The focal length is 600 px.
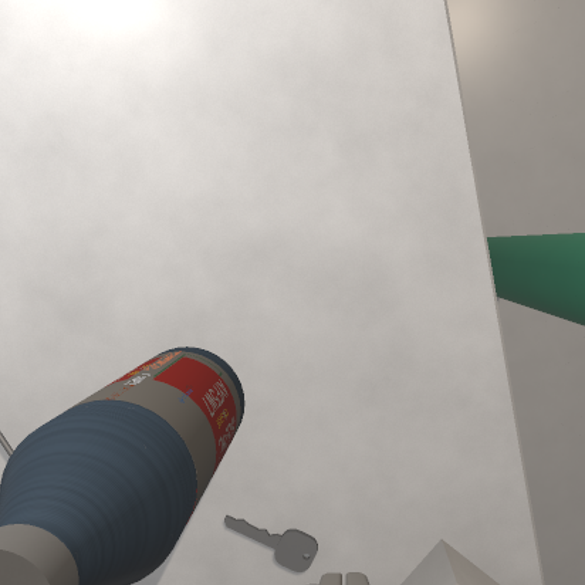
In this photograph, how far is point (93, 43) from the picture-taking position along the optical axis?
1.079ft

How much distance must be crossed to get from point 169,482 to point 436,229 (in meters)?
0.196

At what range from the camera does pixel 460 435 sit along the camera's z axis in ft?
1.084

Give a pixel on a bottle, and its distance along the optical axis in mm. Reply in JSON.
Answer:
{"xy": [93, 501], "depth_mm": 178}

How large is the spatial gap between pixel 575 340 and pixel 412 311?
81.1cm

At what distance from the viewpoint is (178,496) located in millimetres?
203

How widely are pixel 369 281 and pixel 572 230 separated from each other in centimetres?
80.6

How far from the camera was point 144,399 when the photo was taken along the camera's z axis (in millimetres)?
230

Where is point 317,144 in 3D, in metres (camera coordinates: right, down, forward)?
(0.014, -0.078, 0.324)

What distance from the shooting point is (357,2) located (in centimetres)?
31.7

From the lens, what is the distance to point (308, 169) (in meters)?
0.325

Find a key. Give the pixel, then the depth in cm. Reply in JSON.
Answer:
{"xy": [283, 544], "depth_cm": 34.0}

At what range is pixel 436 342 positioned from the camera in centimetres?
32.7

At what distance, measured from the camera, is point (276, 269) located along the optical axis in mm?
331

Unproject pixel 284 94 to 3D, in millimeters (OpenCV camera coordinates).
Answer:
(-4, -104, 323)

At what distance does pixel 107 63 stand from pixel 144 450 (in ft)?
0.722
